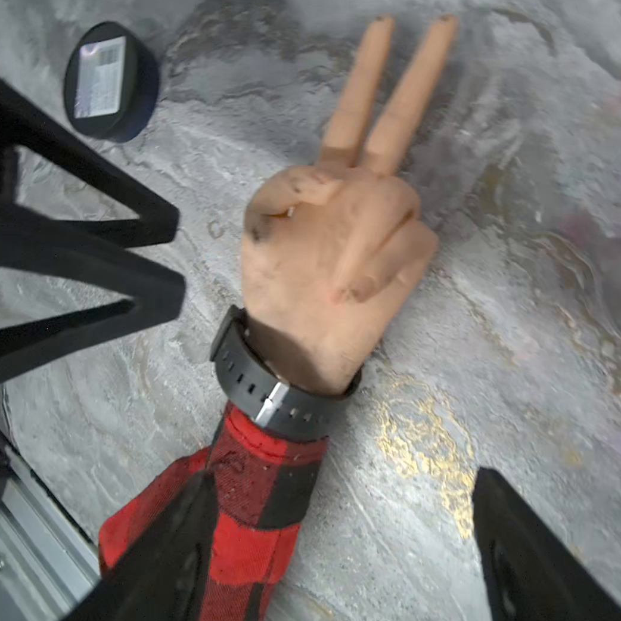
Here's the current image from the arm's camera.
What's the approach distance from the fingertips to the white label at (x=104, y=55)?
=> 26.4 cm.
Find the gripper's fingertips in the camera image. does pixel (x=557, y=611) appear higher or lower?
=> Lower.
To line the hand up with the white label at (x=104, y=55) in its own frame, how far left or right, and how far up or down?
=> 18.1 cm left, then 8.7 cm up.
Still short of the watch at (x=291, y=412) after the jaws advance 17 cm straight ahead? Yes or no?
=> No.
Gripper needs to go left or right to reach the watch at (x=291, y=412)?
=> Left.
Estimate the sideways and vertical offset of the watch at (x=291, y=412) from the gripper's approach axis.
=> 2.6 cm left, then 4.3 cm down.
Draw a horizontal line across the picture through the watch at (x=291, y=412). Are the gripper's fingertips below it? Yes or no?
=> Yes.
